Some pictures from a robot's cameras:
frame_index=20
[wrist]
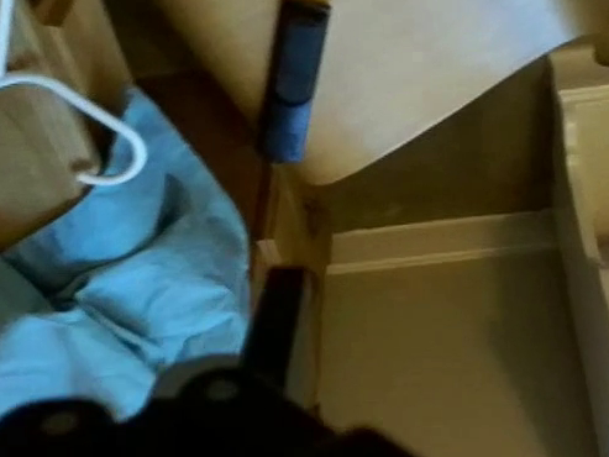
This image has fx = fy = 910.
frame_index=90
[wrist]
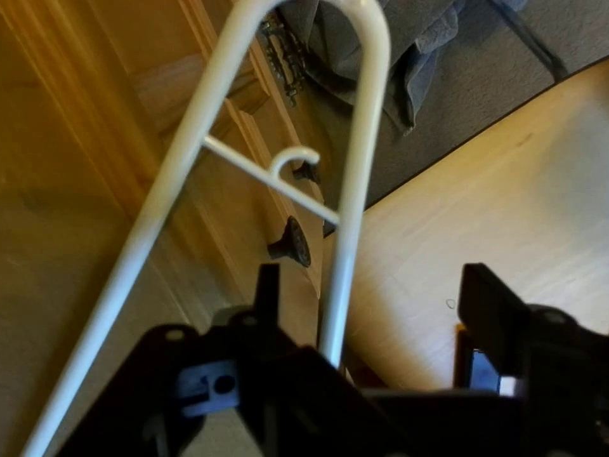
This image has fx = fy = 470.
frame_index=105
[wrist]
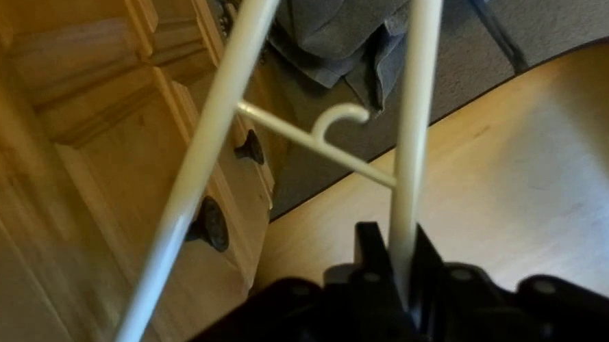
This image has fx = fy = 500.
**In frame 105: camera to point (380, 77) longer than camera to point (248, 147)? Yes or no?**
Yes.

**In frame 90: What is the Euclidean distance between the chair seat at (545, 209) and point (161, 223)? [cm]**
About 48 centimetres.

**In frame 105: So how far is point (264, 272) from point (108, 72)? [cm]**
Around 33 centimetres.

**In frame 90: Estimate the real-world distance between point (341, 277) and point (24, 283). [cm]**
Straight line: 11 centimetres.

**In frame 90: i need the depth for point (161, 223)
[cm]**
I'd estimate 14 centimetres.

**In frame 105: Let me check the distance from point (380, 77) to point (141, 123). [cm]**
Roughly 59 centimetres.

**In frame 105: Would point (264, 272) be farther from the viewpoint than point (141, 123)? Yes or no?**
Yes.

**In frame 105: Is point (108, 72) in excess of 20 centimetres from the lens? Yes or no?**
Yes.

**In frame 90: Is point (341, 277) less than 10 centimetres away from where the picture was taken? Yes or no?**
No.

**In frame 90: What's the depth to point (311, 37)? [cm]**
Point (311, 37) sits about 71 centimetres away.

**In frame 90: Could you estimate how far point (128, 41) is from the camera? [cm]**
Depth: 19 centimetres.

